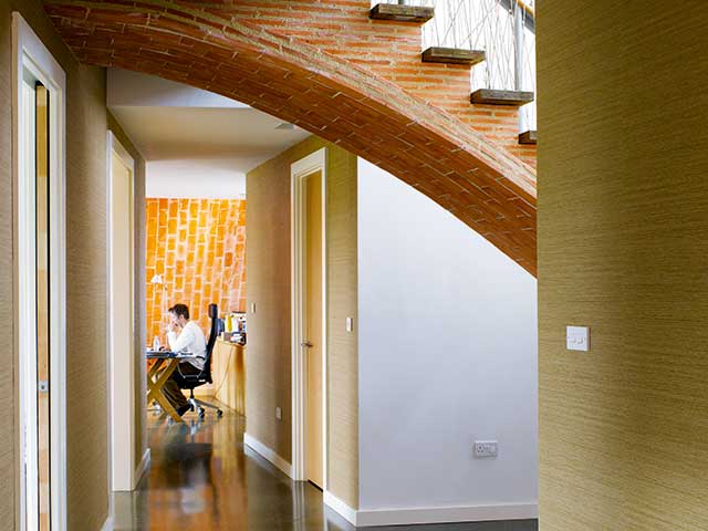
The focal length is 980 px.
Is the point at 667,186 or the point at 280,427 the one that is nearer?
the point at 667,186

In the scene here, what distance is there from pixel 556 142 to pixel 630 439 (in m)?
1.06

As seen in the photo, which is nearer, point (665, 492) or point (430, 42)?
point (665, 492)

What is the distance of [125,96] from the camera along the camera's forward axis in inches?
236

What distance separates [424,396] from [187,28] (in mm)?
2939

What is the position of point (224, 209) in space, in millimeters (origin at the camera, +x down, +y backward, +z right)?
(-778, -13656, -1811)

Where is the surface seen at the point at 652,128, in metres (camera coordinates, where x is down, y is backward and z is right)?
(-0.39, -2.78, 0.85)

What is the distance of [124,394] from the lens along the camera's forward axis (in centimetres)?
725

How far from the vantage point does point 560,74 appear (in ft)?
11.0

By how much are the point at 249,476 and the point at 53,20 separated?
4.47 meters

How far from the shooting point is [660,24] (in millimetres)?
2748

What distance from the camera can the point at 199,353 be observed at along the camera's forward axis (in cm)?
1130

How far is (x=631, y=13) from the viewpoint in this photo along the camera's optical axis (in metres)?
2.91

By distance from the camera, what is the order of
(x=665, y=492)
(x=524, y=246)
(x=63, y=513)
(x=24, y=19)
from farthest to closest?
(x=524, y=246), (x=63, y=513), (x=24, y=19), (x=665, y=492)

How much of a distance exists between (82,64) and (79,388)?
164 centimetres

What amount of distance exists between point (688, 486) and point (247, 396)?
6.99m

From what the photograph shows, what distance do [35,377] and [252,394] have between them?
16.2ft

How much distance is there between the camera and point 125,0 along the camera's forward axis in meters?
3.91

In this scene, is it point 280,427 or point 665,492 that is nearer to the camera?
point 665,492

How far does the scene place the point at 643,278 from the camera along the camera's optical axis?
9.25 feet

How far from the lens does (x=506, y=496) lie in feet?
20.2

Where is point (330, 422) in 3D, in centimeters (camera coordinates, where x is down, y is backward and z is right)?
(105, -659, -16)

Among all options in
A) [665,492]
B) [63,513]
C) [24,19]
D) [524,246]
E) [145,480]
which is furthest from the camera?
[145,480]
